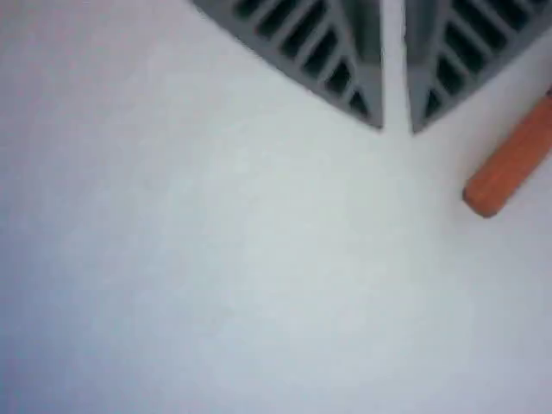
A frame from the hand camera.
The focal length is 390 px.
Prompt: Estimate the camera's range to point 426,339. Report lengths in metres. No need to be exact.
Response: about 0.15 m

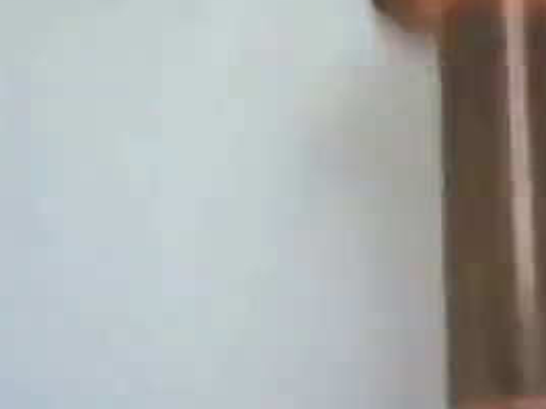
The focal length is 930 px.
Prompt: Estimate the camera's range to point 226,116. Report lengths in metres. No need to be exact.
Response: about 0.18 m

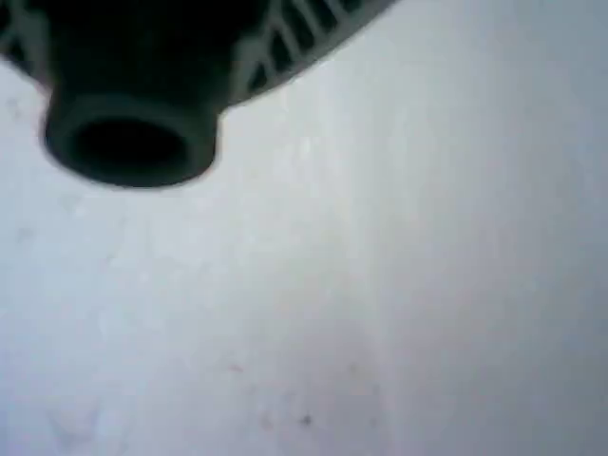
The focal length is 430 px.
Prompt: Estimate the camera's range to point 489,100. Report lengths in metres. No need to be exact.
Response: about 0.23 m

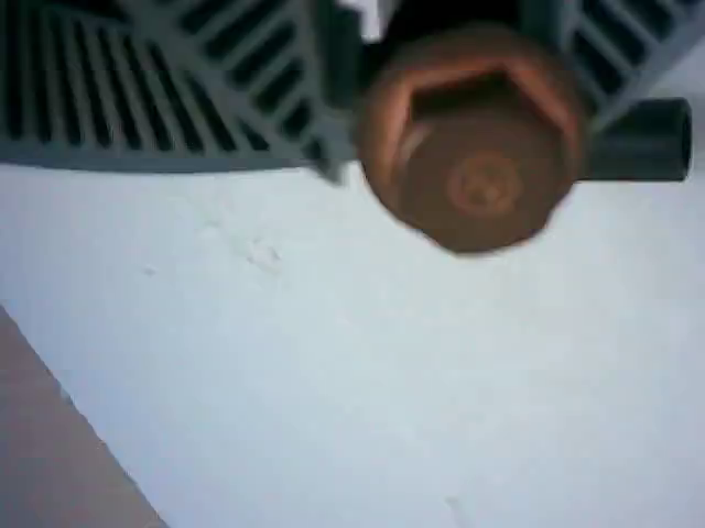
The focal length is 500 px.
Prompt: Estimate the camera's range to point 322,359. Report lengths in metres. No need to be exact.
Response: about 0.24 m

